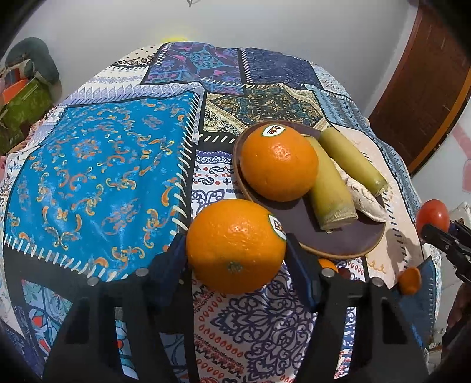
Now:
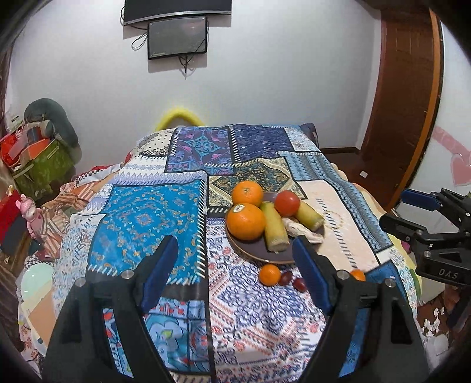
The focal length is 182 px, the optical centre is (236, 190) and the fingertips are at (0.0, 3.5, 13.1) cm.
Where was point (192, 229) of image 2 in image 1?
[167, 169]
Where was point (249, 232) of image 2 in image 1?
[292, 183]
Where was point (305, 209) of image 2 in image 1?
[363, 162]
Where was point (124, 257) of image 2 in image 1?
[44, 222]
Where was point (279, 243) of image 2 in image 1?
[347, 217]
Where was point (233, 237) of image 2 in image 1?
[251, 191]
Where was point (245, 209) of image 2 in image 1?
[286, 134]
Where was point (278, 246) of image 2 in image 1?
[340, 222]
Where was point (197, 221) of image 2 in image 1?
[179, 155]
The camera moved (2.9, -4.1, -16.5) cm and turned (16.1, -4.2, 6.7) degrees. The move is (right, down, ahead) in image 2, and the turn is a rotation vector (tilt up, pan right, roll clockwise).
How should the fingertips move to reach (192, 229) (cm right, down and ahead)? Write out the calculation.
Match in image 1: (167, 169)
Lens distortion: too large to triangulate
Estimated depth: about 31.6 cm
Right of the camera: about -7.9 cm
Down from the camera: about 7.1 cm
Offset = (right, down, depth) - fingertips = (-7.9, 7.1, 31.6) - (0.0, 3.5, 13.1) = (-7.9, 3.6, 18.5) cm
If I closed now, would that point be between the fingertips? no
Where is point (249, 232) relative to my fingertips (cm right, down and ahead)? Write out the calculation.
Match in image 1: (292, 183)
Lens distortion: small
With the camera's turn undone = (292, 183) rotated by (-16.1, 4.2, -6.7) degrees = (310, 228)
Shift in x = 310 - 249 = 61 px
Pixels from centre = 310 - 236 = 74 px
Depth = (focal length * move right - pixels from centre * move ahead) / shift = (182 * 2.9 - 74 * (-16.5)) / 61 = (527.8 - (-1221)) / 61 = 1748.8 / 61 = 28.7 cm
Right of the camera: about 2.1 cm
Down from the camera: about 6.8 cm
Offset = (right, down, depth) - fingertips = (2.1, 6.8, 28.7) - (0.0, 3.5, 13.1) = (2.1, 3.3, 15.6) cm
If I closed now, would that point be between the fingertips? no
